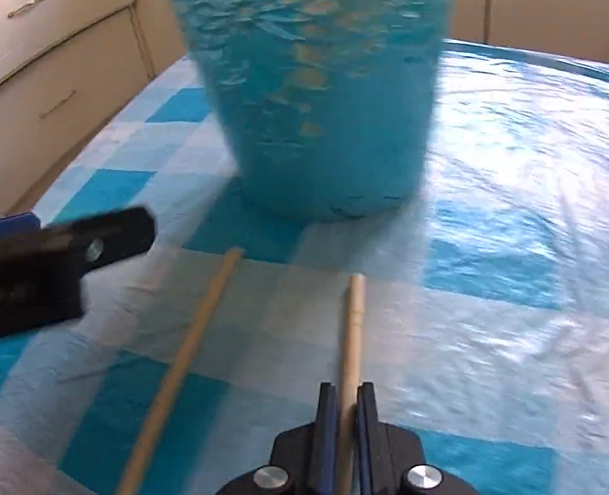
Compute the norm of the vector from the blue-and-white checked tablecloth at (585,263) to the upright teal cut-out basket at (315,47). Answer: ~13.7 cm
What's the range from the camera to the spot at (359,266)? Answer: ~16.4 cm
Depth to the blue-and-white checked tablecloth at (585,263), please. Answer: ~14.7 cm
